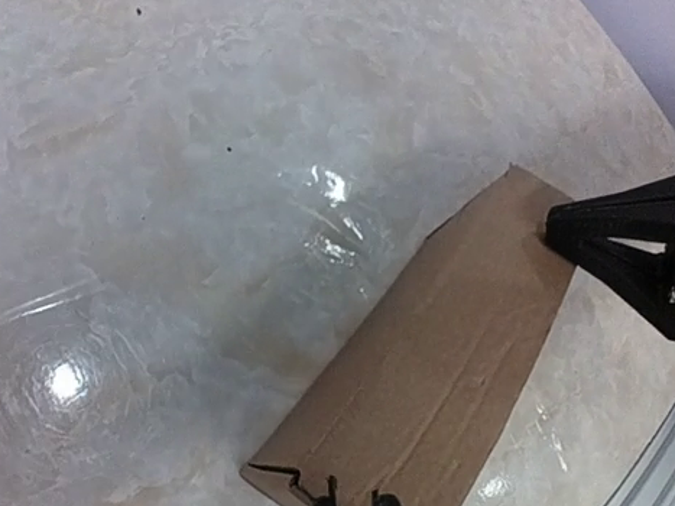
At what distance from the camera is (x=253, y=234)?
0.278 m

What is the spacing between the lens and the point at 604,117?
0.460 meters

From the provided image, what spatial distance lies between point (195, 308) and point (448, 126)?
0.227m

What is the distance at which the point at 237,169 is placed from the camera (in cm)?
28.9

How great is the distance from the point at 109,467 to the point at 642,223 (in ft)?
0.833

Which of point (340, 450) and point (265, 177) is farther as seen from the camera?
point (265, 177)

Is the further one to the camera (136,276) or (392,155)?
(392,155)

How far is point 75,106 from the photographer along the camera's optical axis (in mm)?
266

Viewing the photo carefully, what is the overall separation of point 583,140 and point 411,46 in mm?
183

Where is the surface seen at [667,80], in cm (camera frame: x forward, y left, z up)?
(55.7, -43.8, 23.3)

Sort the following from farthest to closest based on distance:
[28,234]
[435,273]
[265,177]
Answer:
[265,177], [28,234], [435,273]

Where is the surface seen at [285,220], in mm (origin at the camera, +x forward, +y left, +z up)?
(288, 29, 18)

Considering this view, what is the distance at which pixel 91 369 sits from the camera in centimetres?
22.2

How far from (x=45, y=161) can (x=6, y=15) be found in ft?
0.415

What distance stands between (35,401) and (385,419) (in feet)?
0.542

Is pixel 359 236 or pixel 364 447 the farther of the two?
pixel 359 236

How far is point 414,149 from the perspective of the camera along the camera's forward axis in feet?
1.126

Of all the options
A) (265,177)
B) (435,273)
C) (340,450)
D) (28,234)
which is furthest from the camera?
(265,177)

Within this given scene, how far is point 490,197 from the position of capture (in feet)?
0.744

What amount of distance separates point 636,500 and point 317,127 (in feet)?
1.166

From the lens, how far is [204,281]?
10.20 inches

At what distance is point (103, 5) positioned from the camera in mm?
297

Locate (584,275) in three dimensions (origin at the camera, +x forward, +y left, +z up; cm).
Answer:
(36.2, -19.0, -1.7)
